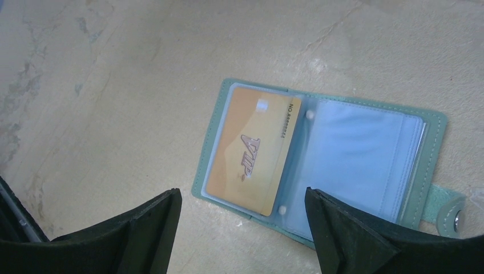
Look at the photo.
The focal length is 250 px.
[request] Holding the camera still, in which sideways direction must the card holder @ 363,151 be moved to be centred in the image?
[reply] left
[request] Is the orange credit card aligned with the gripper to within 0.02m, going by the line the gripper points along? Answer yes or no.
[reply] yes
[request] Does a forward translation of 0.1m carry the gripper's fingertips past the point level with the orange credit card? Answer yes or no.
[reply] yes
